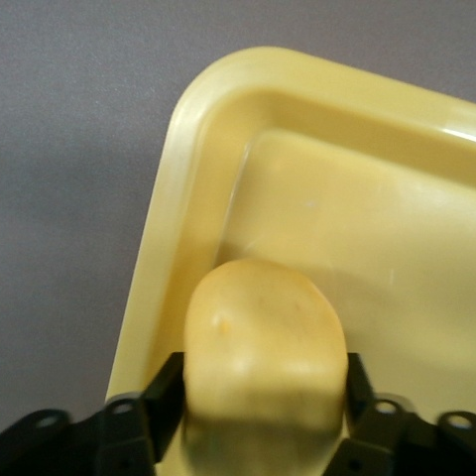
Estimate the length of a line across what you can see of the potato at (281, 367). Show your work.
True span ≈ 5.7 cm
Endpoints: (184, 366), (346, 368)
Span in the image = √((346 − 184)² + (368 − 366)²) = 162 px
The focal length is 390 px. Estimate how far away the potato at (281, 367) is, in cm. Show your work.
Distance = focal length × true span ÷ span in the image = 390 × 5.7 ÷ 162 = 13.7 cm
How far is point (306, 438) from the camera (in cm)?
12.8
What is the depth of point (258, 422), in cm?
12.6
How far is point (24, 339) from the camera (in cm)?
20.0
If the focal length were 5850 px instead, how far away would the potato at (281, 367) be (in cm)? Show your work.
Distance = focal length × true span ÷ span in the image = 5850 × 5.7 ÷ 162 = 205.8 cm
